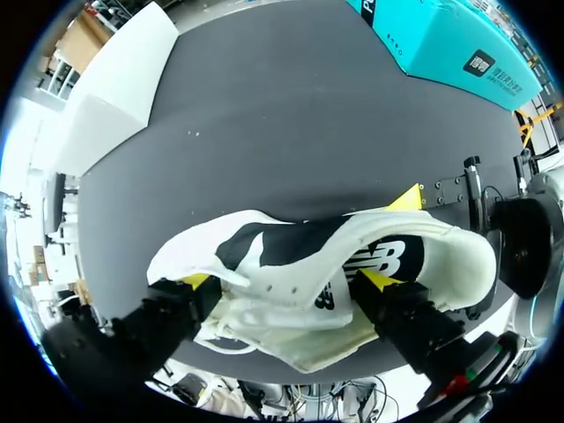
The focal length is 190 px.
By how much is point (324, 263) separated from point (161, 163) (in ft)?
0.799

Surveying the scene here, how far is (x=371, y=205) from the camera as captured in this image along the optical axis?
0.560 ft

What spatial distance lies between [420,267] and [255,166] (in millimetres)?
184

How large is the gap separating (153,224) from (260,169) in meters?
0.167

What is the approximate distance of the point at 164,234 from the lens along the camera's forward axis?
203 millimetres

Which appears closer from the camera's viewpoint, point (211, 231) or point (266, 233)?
point (266, 233)

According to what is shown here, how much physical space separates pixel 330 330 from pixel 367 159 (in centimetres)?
16.0

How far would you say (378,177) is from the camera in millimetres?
171

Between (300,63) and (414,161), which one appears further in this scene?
(300,63)

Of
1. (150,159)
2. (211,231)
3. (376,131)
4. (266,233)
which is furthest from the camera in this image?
(150,159)

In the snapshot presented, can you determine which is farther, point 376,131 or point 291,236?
point 376,131

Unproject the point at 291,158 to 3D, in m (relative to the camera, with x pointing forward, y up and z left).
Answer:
(0.185, 0.051, -0.006)

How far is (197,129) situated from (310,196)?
0.543 ft

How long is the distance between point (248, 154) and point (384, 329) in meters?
0.192

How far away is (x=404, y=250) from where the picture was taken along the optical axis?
122mm

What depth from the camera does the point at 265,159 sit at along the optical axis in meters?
0.189

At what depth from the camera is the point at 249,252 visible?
121 millimetres

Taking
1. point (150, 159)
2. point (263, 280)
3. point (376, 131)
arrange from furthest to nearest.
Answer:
point (150, 159)
point (376, 131)
point (263, 280)

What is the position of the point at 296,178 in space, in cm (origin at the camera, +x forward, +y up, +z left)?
(18.3, 2.9, -1.1)

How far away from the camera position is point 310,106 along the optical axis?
186 mm

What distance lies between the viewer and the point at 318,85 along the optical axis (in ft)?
0.613

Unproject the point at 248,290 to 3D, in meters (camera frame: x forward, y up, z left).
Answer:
(0.098, -0.047, 0.021)

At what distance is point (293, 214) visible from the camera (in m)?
0.181
